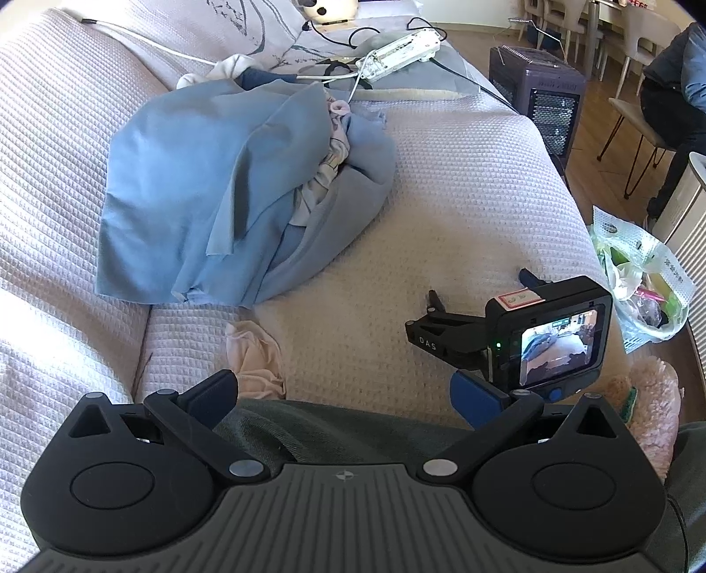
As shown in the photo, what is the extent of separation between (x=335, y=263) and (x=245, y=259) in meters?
0.105

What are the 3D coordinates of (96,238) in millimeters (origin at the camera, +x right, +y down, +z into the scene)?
(-277, -66, 293)

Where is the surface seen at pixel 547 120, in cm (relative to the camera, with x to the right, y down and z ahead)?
(63.8, -54.9, 77.0)

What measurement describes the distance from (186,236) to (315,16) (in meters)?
1.460

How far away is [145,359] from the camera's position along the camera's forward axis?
334 millimetres

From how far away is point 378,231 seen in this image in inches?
15.57

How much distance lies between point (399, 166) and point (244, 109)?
0.225m

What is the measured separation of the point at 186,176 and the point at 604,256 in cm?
67.6

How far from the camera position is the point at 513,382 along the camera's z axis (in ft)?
0.607

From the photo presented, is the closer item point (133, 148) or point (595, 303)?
point (595, 303)

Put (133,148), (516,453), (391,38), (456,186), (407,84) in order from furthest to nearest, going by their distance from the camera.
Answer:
(391,38), (407,84), (456,186), (133,148), (516,453)

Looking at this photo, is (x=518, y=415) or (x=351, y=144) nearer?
(x=518, y=415)

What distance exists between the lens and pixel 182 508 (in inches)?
1.78

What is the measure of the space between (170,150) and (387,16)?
58.93 inches

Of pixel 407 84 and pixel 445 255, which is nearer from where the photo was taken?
pixel 445 255

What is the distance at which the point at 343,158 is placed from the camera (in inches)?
15.89

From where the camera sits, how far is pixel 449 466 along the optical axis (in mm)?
61

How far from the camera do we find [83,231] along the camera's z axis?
0.919 ft

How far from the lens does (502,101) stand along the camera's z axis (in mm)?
541

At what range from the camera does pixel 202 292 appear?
362 mm

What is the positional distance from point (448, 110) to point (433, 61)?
4.79 inches

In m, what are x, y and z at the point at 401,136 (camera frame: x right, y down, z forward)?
(0.094, -0.254, 0.476)

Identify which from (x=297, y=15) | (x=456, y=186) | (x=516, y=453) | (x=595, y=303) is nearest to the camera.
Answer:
(x=516, y=453)
